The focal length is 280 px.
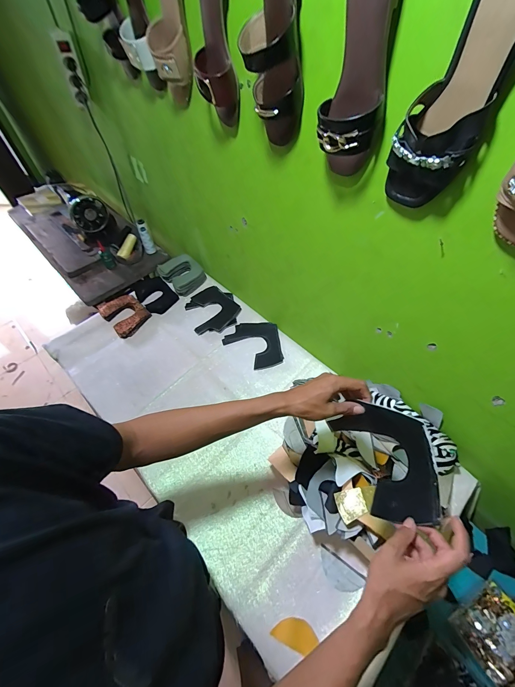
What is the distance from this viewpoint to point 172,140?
2.768 ft

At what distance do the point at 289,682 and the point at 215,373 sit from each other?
0.668m

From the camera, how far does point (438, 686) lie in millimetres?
570

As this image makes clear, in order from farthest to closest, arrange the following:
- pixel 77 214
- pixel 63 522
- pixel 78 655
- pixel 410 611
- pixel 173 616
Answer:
1. pixel 77 214
2. pixel 410 611
3. pixel 173 616
4. pixel 63 522
5. pixel 78 655

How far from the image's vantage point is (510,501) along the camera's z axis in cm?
68.9

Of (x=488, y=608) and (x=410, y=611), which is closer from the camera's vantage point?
(x=410, y=611)

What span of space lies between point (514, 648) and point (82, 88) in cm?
182.1

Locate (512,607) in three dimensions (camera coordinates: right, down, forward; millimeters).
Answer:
(571, 591, 637)

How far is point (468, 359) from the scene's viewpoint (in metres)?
0.535

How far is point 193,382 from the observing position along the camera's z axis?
34.94 inches

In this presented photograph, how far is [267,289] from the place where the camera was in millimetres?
922

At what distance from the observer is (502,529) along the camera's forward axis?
0.765 m

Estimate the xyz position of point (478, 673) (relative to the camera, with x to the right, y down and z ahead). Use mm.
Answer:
(456, 681, 585)

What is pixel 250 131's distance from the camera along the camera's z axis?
57.3 centimetres

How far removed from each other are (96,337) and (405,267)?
0.929 meters

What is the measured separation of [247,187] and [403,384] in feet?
2.073

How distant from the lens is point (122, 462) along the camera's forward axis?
1.324 ft

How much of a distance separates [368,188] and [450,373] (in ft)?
1.311

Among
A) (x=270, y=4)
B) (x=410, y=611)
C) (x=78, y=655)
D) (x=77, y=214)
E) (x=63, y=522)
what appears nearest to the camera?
(x=78, y=655)

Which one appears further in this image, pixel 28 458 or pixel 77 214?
pixel 77 214

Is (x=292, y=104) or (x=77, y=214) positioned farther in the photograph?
(x=77, y=214)

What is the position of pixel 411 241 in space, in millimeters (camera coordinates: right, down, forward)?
(263, -174, 485)

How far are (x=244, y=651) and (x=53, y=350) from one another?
1.282 m
